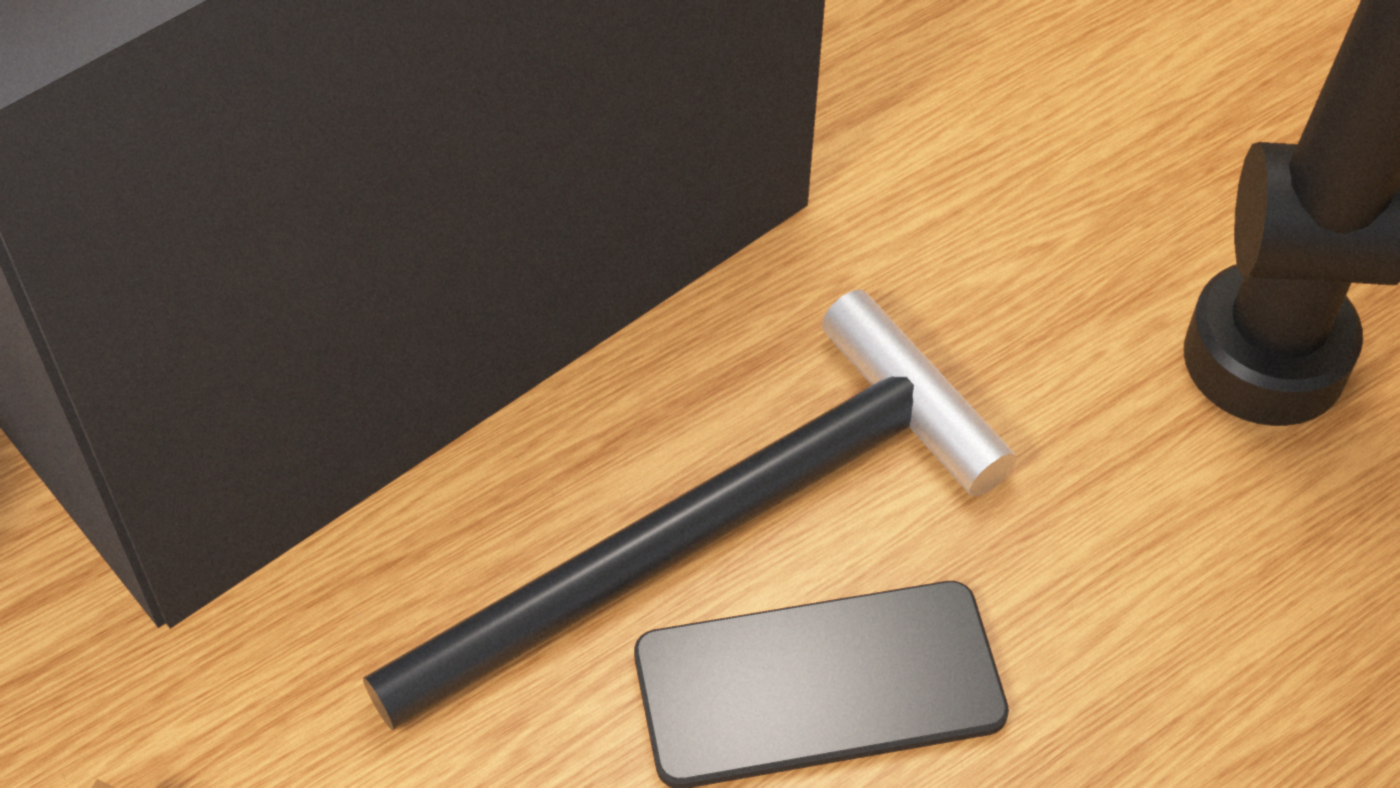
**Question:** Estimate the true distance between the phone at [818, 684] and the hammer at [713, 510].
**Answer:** Looks like 0.088 m.

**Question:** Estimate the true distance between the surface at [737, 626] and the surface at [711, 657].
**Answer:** Looks like 0.018 m.

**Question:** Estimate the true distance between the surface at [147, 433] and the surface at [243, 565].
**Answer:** Looks like 0.121 m.

